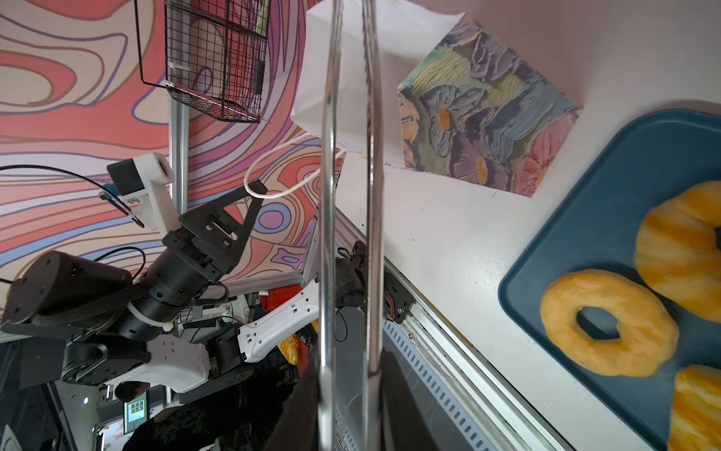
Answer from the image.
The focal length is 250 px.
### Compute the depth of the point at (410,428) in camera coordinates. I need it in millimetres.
Somewhere near 64 mm.

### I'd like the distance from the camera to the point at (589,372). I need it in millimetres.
It's 303 mm away.

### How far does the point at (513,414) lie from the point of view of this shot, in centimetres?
About 37.2 cm.

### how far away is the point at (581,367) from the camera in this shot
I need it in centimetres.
Estimated at 30.8 cm.

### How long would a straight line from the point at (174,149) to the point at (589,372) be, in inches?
Around 28.3 in, point to point.

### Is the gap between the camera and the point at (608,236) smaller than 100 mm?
No

